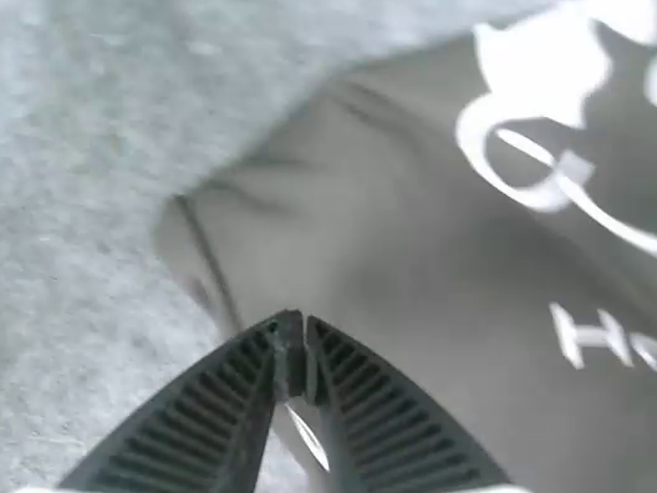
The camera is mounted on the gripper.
(1) Of the dark olive shirt at pixel <515, 311> and the spot at <330, 61>, which lies nearer to the camera? Answer in a sentence.
Solution: When the dark olive shirt at pixel <515, 311> and the spot at <330, 61> are compared by distance to the camera, the closer is the spot at <330, 61>.
(2) Report the point-to-point distance between the dark olive shirt at pixel <515, 311> and the spot at <330, 61>. [cm] Round it. Answer in a sentence.
Solution: The straight-line distance between the dark olive shirt at pixel <515, 311> and the spot at <330, 61> is 10 centimetres.
(3) Distance from camera to the spot at <463, 245>: does it exceed 10 centimetres? Yes or no?
Solution: Yes.
(4) please estimate depth for the spot at <202, 0>
[cm] Round it. Answer in a sentence.
Solution: From the lens, the spot at <202, 0> is about 14 centimetres away.
(5) Which has more distance from the camera: the spot at <600, 138> or the spot at <151, 311>? Answer in a sentence.
Solution: Of the spot at <151, 311> and the spot at <600, 138>, the more distant from the viewpoint is the spot at <151, 311>.
(6) Where along the depth axis is the spot at <322, 285>, counting from the camera (cm)? Round it. Answer in a sentence.
Solution: From the viewpoint of this photo, the spot at <322, 285> is 17 centimetres away.
(7) Depth estimate for the spot at <215, 140>, please. [cm] Round it. Answer in a sentence.
Solution: From where the picture was taken, the spot at <215, 140> is about 16 centimetres away.
(8) Give the 3D distance separating the spot at <322, 285> and the spot at <463, 245>. [cm] Round it. Answer in a sentence.
Solution: Between the spot at <322, 285> and the spot at <463, 245>, the distance is 4 centimetres.
